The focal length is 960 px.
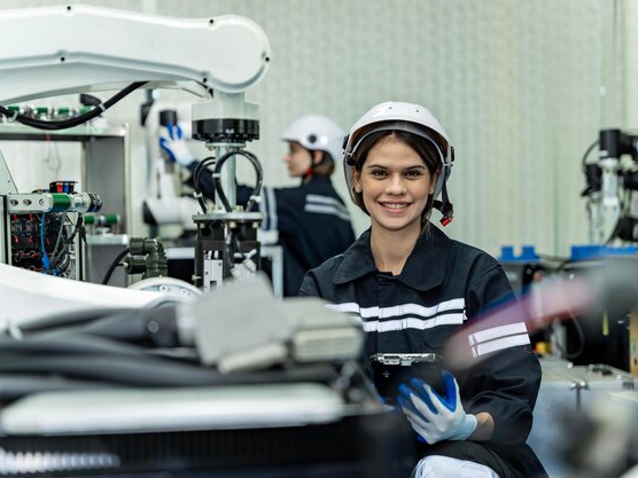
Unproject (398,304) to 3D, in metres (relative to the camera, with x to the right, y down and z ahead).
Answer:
(0.18, 0.15, 2.18)

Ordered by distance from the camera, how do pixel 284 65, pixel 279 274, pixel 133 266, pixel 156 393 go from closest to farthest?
pixel 156 393, pixel 133 266, pixel 279 274, pixel 284 65

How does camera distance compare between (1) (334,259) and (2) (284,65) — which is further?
(2) (284,65)

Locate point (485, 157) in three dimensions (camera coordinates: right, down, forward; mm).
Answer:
(1164, -568, 6677)

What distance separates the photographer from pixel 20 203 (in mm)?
2481

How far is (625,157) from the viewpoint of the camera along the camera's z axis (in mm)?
6018

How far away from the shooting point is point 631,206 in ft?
17.3

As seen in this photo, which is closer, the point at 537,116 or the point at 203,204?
the point at 203,204

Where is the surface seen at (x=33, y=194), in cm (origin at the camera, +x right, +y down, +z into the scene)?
(-75, -12, 252)

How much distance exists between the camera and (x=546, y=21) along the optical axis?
6.64m

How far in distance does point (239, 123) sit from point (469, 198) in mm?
4944

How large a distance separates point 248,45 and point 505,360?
2.82 ft

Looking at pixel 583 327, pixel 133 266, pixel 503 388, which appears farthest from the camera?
pixel 583 327

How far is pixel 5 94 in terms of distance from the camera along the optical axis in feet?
5.68

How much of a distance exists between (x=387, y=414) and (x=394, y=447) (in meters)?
0.04

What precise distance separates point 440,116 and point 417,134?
14.7 feet

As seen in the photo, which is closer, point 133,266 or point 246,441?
point 246,441

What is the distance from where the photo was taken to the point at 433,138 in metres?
2.25

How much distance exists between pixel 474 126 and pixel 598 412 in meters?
5.80

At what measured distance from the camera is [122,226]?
16.8 feet

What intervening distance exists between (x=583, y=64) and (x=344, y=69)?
167 cm

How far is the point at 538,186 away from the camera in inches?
268

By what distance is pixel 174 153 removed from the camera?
15.9 ft
